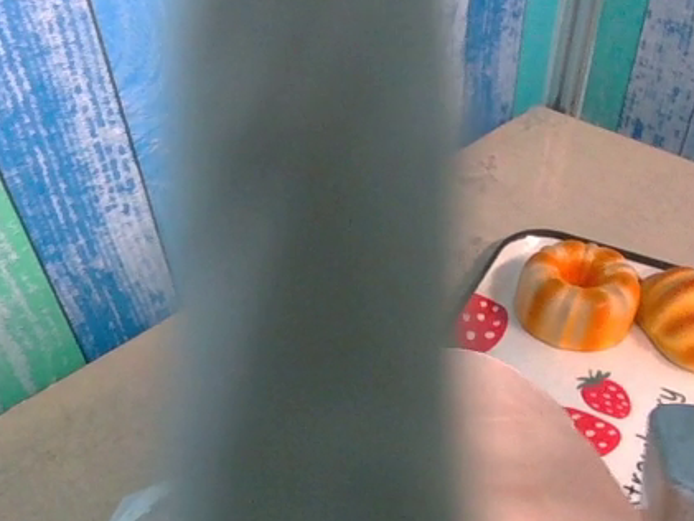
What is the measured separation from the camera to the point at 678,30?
2.363ft

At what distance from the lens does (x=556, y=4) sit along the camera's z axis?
30.11 inches

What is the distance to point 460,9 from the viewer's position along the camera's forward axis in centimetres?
66.1

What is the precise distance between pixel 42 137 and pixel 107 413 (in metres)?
0.204

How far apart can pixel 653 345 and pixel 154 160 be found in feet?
1.337

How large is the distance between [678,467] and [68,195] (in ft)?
1.456

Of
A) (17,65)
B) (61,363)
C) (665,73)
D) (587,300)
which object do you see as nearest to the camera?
(17,65)

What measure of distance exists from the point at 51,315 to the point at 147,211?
111 millimetres

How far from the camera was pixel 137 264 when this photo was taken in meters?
0.524

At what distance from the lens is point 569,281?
0.510 m

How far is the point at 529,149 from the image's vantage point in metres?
0.731

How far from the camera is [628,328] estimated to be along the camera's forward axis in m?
0.491

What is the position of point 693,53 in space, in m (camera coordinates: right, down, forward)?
(0.369, -0.220, 0.718)

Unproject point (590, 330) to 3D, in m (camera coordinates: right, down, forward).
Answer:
(0.178, 0.052, 0.478)

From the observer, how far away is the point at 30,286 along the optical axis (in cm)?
46.6

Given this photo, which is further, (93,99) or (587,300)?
(587,300)

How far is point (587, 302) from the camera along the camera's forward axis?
473 mm

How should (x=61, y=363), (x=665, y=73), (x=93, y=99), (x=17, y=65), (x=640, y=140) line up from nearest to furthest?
(x=17, y=65), (x=93, y=99), (x=61, y=363), (x=665, y=73), (x=640, y=140)

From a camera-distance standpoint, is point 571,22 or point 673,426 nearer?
point 673,426

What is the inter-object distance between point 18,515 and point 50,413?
0.278 ft

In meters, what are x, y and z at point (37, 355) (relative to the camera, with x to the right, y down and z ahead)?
(-0.246, 0.075, 0.493)

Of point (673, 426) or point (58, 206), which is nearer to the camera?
point (673, 426)

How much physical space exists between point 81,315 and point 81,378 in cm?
5.0
